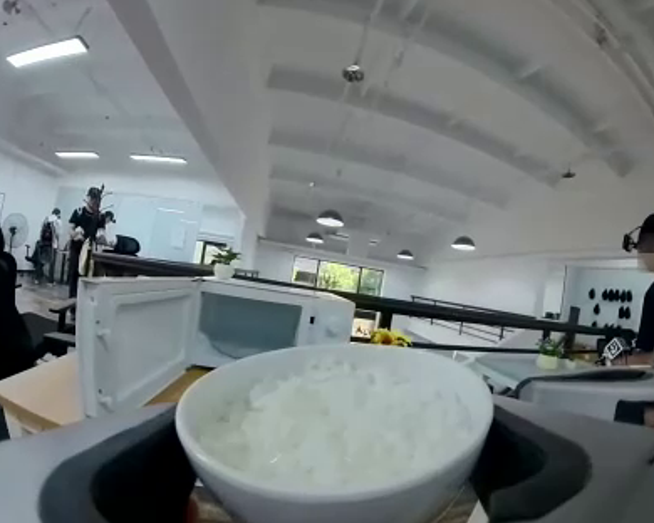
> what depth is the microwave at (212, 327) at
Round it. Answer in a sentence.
The camera sees the microwave at (212, 327) at a depth of 78 cm.
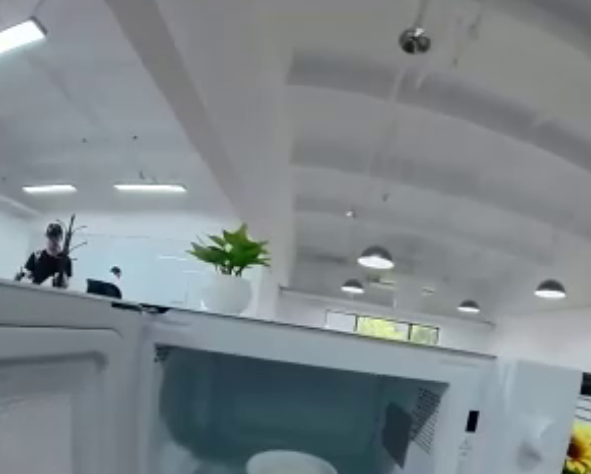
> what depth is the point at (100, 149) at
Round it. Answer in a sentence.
The camera sees the point at (100, 149) at a depth of 428 cm.
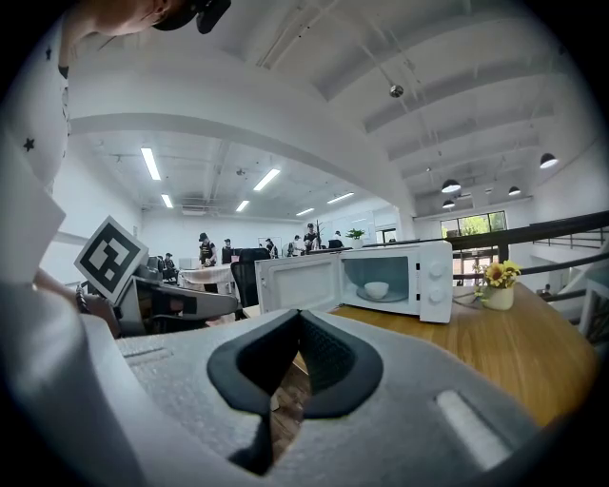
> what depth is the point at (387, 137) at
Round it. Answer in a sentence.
The camera sees the point at (387, 137) at a depth of 284 cm.
